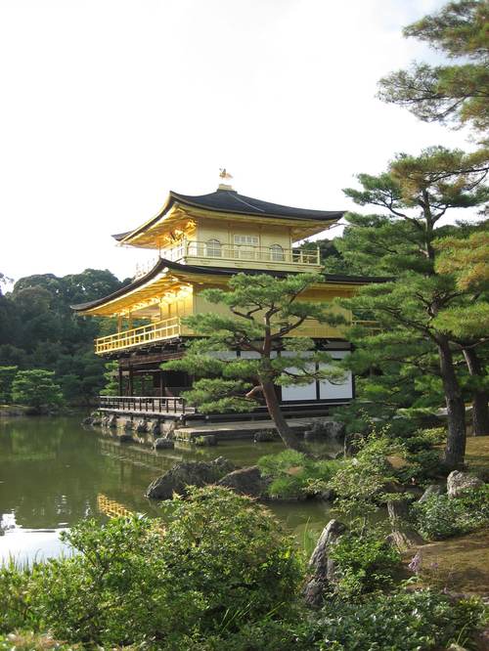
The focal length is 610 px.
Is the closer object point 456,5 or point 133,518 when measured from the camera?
point 133,518

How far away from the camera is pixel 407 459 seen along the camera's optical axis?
9141mm

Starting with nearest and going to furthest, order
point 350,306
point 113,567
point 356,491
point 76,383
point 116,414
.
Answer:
1. point 113,567
2. point 356,491
3. point 350,306
4. point 116,414
5. point 76,383

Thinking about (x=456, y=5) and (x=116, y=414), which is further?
(x=116, y=414)

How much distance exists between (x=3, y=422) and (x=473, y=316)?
2495 centimetres

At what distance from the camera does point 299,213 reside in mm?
24328

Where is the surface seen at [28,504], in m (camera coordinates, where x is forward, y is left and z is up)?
(9.63, 3.43, -2.85)

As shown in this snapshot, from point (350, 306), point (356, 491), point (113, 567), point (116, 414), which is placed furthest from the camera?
point (116, 414)

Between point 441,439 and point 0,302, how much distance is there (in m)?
37.2

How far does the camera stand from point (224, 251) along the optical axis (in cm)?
2269

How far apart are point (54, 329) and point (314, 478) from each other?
122ft

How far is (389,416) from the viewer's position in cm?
1080

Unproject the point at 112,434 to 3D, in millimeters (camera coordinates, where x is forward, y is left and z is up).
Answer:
(21531, 4670, -3872)

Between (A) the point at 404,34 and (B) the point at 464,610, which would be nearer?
(B) the point at 464,610

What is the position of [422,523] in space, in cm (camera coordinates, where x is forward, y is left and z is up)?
(606, -177, -198)

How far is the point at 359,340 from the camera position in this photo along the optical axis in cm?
1032

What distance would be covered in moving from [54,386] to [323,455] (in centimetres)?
2286

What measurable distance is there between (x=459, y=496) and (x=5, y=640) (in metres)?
5.47

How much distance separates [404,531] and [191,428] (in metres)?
12.2

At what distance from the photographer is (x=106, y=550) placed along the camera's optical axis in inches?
133

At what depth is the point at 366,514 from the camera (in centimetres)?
618

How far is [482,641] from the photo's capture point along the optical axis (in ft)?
11.6

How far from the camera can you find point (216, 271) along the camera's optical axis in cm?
1952
